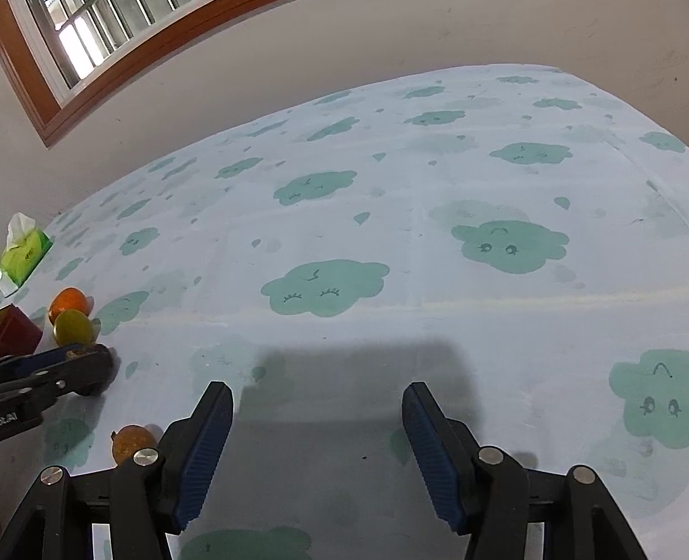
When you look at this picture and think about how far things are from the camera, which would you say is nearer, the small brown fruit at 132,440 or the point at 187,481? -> The point at 187,481.
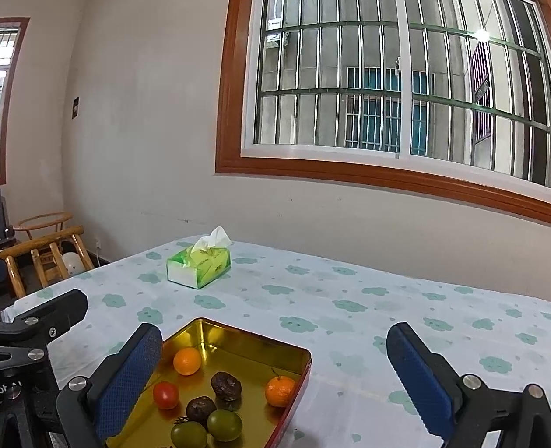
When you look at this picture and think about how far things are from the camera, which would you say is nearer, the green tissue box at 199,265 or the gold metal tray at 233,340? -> The gold metal tray.
